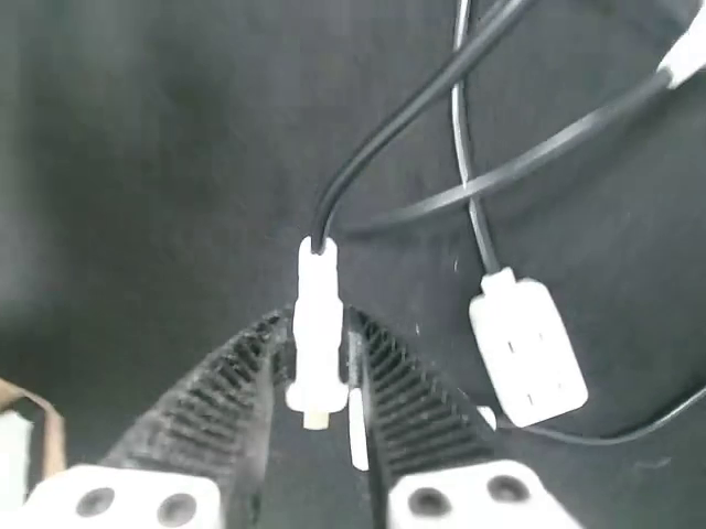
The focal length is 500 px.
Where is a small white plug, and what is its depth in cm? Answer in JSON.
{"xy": [317, 393], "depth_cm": 12.6}
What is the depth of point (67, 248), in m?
0.205
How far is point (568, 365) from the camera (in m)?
0.184
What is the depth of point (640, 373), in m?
0.202
